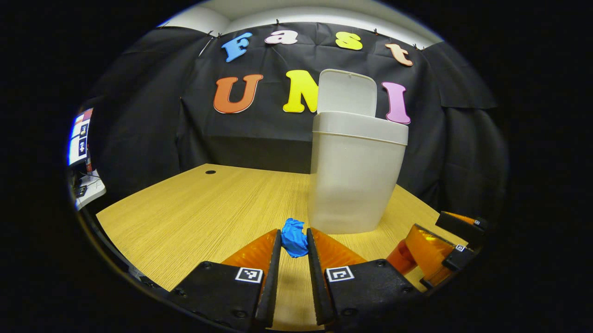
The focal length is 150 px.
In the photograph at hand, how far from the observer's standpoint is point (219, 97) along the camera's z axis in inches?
26.44

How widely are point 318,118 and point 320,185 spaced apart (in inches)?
5.72

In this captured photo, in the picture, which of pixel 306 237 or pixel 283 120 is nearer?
pixel 306 237

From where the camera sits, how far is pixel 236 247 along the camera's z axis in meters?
0.229

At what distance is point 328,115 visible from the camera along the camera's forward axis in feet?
0.735

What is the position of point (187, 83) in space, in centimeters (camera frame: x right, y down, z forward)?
(-66.6, -60.9, 58.1)

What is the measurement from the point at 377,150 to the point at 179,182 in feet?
2.114

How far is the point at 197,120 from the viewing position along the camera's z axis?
0.669 m

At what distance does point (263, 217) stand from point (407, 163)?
2.592ft

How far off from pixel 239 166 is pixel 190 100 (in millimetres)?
571

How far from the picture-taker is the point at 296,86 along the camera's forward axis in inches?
25.69

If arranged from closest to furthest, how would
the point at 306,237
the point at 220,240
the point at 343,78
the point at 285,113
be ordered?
the point at 306,237, the point at 220,240, the point at 343,78, the point at 285,113

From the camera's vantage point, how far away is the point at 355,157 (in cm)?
23.7

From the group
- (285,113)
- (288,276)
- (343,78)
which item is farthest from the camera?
(285,113)

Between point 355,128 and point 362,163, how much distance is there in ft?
0.231

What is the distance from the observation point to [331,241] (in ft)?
0.370

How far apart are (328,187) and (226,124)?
0.683 m

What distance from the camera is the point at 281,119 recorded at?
0.691 metres

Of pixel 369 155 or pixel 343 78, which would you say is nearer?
pixel 369 155

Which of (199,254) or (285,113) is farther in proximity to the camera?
(285,113)

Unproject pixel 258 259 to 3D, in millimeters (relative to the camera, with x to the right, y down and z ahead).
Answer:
(-26, 73, 85)

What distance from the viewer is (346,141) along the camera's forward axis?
22.8 cm

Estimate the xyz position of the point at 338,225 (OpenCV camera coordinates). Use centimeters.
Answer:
(9.6, 13.9, 29.0)
